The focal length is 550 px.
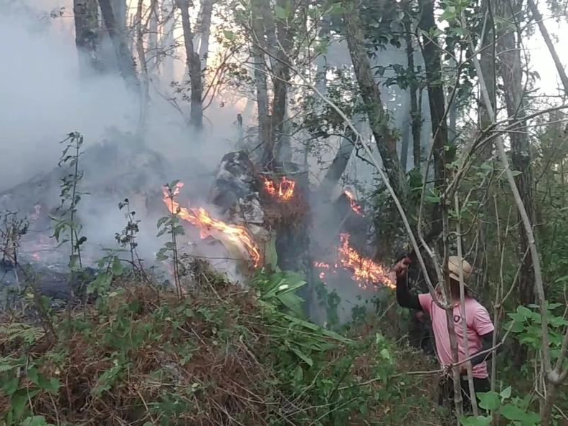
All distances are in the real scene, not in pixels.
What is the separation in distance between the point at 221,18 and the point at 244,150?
172 centimetres

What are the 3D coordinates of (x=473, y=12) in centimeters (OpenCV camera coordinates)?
(159, -168, 462)

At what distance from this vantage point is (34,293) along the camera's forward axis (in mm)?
2476

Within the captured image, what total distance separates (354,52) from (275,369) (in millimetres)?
3205

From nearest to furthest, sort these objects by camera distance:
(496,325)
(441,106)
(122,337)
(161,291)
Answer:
(496,325) → (122,337) → (161,291) → (441,106)

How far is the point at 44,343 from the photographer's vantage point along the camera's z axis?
2580 mm

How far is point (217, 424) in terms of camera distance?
2403mm

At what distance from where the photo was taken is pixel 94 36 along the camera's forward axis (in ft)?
21.2

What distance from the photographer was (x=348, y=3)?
458 cm

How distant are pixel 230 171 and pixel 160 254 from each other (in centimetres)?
405

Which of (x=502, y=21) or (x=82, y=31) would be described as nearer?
(x=502, y=21)

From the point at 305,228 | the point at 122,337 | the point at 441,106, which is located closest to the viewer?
the point at 122,337

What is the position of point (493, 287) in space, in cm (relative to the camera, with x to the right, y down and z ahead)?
(186, 66, 488)

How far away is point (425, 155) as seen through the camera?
7.39 metres

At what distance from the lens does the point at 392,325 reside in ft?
18.9

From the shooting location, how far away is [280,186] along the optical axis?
22.8 ft

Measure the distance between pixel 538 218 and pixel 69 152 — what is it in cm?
479

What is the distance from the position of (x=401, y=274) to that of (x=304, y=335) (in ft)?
2.12

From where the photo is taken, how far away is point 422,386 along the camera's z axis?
372cm

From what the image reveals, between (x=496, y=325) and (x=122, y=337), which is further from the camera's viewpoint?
(x=122, y=337)

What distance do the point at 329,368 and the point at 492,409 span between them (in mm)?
1411

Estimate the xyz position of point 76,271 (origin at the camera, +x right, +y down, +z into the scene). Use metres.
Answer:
(-1.14, 0.32, 3.01)

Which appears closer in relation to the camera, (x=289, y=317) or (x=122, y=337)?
(x=122, y=337)
